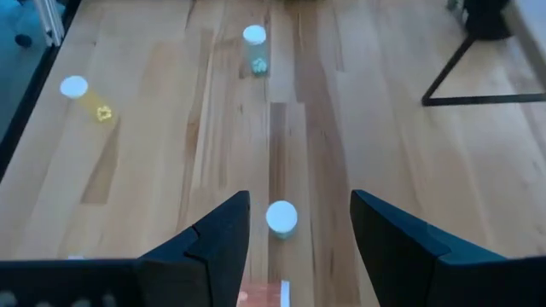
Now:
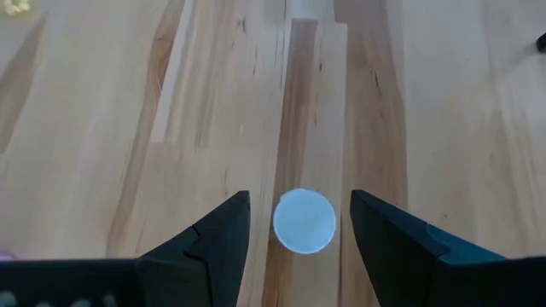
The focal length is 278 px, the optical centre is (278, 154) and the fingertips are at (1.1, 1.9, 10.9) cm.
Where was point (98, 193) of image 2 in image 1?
[163, 222]
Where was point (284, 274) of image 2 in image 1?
[278, 259]
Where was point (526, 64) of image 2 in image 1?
[418, 113]
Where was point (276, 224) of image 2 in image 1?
[268, 219]
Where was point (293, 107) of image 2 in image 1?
[276, 160]
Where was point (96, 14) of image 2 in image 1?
[150, 113]
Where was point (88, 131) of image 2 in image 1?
[153, 185]
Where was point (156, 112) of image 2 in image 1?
[193, 170]
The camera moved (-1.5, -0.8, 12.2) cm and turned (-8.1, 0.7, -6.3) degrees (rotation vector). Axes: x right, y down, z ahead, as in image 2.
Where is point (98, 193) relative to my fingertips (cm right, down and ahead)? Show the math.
Match in image 1: (163, 222)
Lens distortion: small
With the camera's turn undone = (163, 222) rotated by (8.1, -0.7, 6.3) degrees = (157, 169)
Parallax in x = 157 − 98 = 59 px
Pixels from centre = 157 − 278 = -121 px
Depth = (focal length × move right − pixels from centre × move ahead) / parallax = (278 × (-1.5) − (-121) × 12.2) / 59 = (-417 − (-1476.2)) / 59 = 1059.2 / 59 = 18.0 cm
Right of the camera ≈ -11.9 cm
Down from the camera ≈ 2.5 cm
From the fingertips = (right, down, depth) − fingertips = (-11.9, 2.5, 18.0) − (1.1, 1.9, 10.9) = (-13.0, 0.6, 7.1) cm
Would the fingertips close on that exact spot? no
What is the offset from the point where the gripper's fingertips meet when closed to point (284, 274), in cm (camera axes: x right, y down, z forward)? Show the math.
Match in image 1: (278, 259)
Lens distortion: small
With the camera's turn undone = (278, 259) rotated by (8.1, -0.7, 6.3) degrees = (266, 215)
Parallax in y = 215 − 274 = -59 px
Pixels from centre = 215 − 154 = 61 px
Depth = (focal length × move down − pixels from centre × move ahead) / parallax = (278 × (-0.8) − 61 × 12.2) / (-59) = (-222.4 − 744.2) / (-59) = -966.6 / (-59) = 16.4 cm
Right of the camera = (x − centre x) × depth / focal length = (284 − 278) × 16.4 / 278 = 0.4 cm
Down from the camera = (y − centre y) × depth / focal length = (274 − 154) × 16.4 / 278 = 7.1 cm
From the fingertips = (right, down, depth) − fingertips = (0.4, 7.1, 16.4) − (1.1, 1.9, 10.9) = (-0.7, 5.2, 5.5) cm
Would the fingertips close on that exact spot? no
